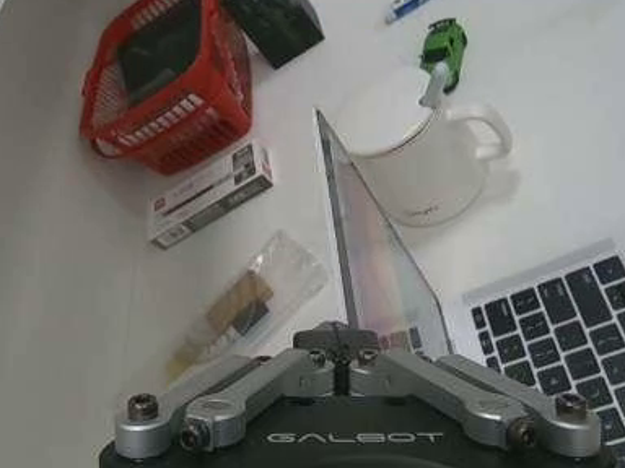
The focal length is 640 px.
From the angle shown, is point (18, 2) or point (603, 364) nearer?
point (603, 364)

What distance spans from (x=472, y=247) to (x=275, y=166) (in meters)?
0.254

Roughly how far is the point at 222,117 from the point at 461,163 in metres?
0.308

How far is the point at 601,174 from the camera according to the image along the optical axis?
45.3cm

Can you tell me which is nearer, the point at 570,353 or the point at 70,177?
the point at 570,353

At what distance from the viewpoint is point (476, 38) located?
0.600 metres

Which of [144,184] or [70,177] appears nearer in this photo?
[70,177]

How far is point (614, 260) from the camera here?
1.338ft

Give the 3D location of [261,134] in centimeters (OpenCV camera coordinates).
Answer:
(-5.7, -11.2, 70.7)

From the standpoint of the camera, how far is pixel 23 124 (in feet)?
2.082

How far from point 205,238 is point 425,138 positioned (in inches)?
11.62

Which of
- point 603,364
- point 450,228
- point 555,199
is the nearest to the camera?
point 603,364

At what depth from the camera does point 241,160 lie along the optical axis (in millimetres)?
661

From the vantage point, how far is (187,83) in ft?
2.080

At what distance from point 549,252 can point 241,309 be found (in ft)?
0.838

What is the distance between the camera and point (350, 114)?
0.486 metres

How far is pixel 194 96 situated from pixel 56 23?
246 millimetres

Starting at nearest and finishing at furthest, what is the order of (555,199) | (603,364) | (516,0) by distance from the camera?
1. (603,364)
2. (555,199)
3. (516,0)

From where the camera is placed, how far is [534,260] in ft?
1.466

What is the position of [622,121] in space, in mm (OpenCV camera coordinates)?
(227, -83, 467)

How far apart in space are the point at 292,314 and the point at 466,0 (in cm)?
36.3

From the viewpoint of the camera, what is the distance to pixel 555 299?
41.4cm

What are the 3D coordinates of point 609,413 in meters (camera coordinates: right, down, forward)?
(0.164, 0.099, 0.362)
